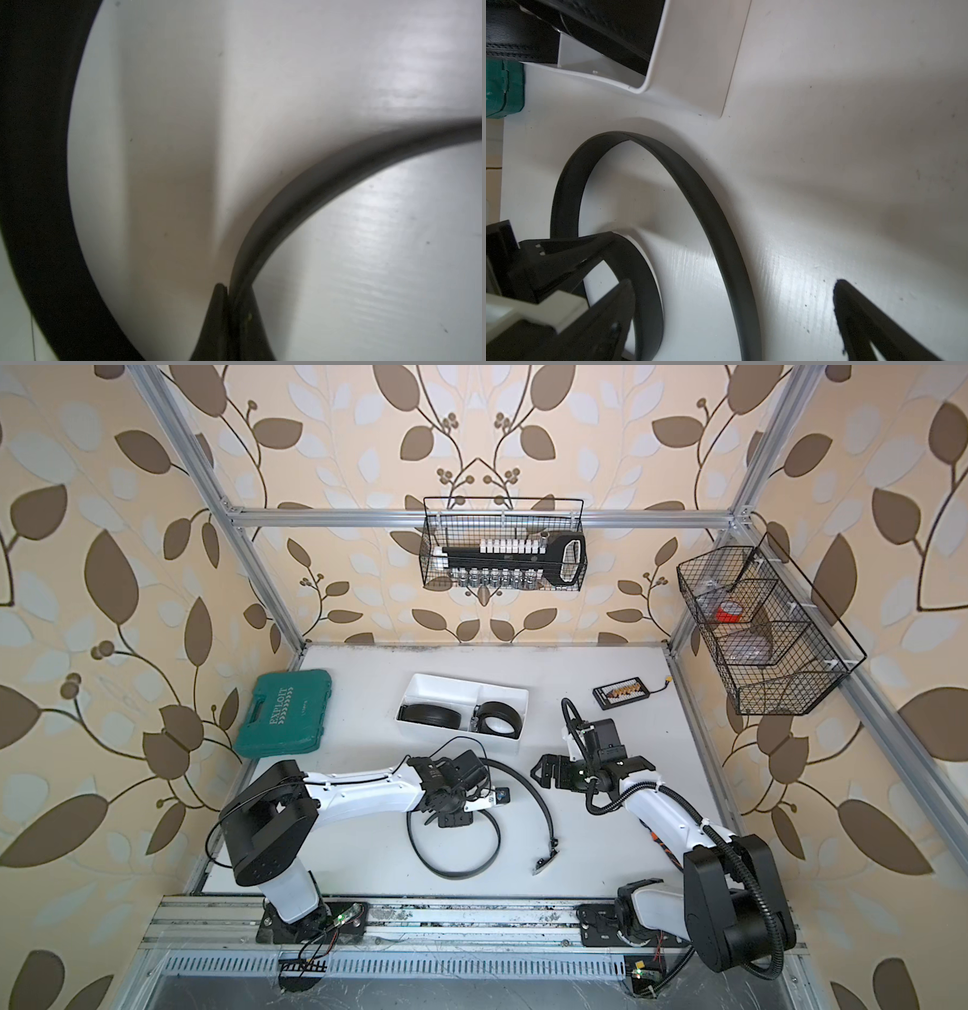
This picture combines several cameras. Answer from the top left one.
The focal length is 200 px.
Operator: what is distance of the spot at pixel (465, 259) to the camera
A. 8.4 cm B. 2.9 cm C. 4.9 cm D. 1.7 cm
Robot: A
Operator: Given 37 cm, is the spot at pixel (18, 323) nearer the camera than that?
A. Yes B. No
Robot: A
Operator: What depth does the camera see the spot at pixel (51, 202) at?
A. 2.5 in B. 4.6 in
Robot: B
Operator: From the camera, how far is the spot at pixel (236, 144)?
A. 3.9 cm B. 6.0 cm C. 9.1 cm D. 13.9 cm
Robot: C
